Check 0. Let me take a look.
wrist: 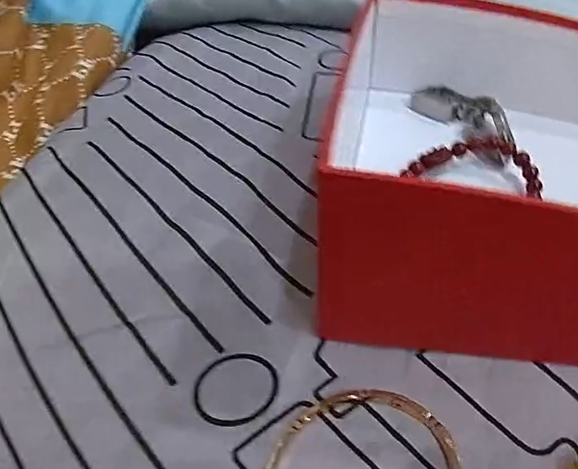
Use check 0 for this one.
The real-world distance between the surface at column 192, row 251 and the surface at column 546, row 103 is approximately 21.2cm.
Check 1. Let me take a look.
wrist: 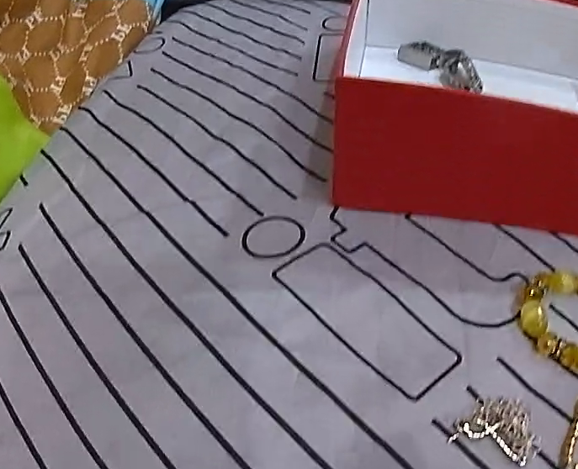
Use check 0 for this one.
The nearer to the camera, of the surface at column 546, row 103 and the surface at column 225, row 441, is the surface at column 225, row 441.
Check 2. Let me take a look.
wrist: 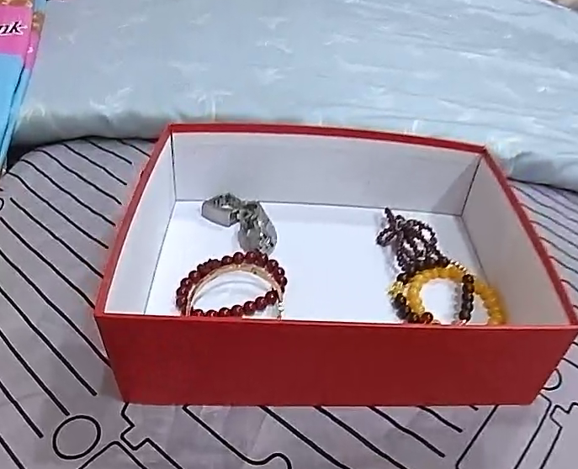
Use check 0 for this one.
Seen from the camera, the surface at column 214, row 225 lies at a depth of 20.4cm.
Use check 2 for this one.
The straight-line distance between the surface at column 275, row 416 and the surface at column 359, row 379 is 4.8cm.
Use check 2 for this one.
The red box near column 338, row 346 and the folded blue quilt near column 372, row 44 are 49.4cm apart.
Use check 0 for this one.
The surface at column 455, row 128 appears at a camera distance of 25.7cm.
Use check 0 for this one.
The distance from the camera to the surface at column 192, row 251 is 19.5cm.
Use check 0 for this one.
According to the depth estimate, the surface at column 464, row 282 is 13.3cm from the camera.
